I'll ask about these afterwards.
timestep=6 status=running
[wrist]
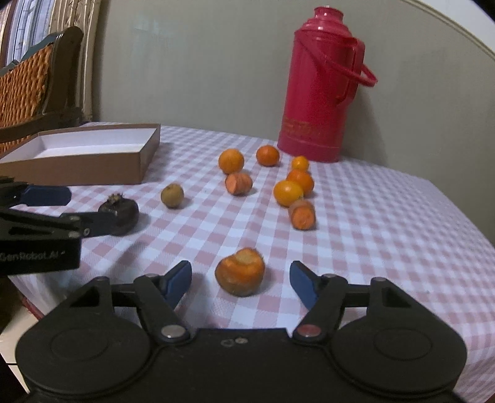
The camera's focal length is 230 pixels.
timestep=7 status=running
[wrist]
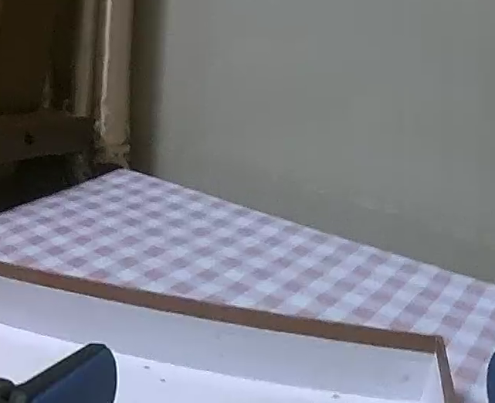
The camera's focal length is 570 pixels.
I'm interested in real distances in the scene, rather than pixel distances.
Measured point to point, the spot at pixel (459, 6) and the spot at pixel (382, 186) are 18.7 centimeters apart.
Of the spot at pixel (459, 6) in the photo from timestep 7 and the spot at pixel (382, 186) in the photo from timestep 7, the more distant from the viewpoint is the spot at pixel (382, 186) in the photo from timestep 7.
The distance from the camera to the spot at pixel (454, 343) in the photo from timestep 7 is 36.8 centimeters.
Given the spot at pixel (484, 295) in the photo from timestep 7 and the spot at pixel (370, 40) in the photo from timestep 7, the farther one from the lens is the spot at pixel (370, 40) in the photo from timestep 7.
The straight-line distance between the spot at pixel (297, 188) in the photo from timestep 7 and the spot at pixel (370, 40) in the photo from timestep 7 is 17.5 centimeters.
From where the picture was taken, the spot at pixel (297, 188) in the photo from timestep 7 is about 60.8 centimeters away.
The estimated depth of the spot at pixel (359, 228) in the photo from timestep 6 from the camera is 25.8 centimeters.
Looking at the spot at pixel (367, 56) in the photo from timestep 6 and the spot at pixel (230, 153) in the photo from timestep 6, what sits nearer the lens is the spot at pixel (230, 153) in the photo from timestep 6.
